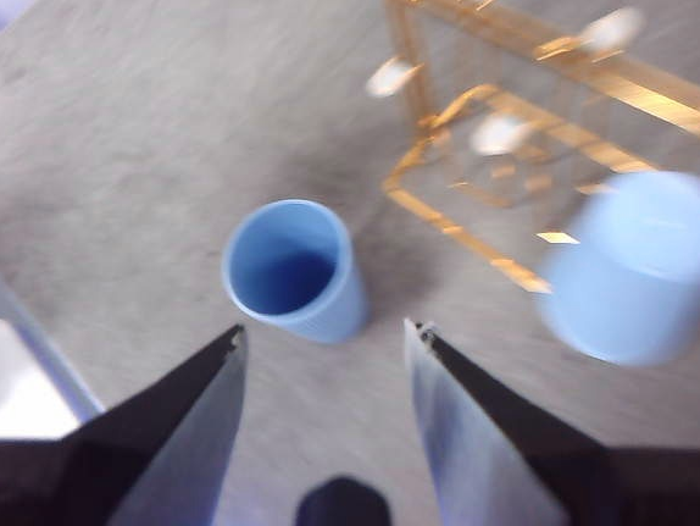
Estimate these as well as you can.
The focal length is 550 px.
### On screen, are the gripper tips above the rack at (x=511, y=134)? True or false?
False.

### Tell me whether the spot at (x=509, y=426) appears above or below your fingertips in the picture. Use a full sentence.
In the picture, the spot at (x=509, y=426) is below the fingertips.

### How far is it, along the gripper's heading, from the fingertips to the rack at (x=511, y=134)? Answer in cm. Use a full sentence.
Counting only the direction the gripper points, the rack at (x=511, y=134) is ahead of the jaw tips by 18.1 centimeters.

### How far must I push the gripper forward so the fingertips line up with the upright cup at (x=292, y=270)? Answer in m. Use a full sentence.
The along-axis distance from the fingertips to the upright cup at (x=292, y=270) works out to 0.262 meters.

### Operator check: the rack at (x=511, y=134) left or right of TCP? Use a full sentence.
Compared with the jaws, the rack at (x=511, y=134) is off to the right.

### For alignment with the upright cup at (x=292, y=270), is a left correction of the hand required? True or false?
true

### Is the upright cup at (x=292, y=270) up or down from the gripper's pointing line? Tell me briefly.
It's down.

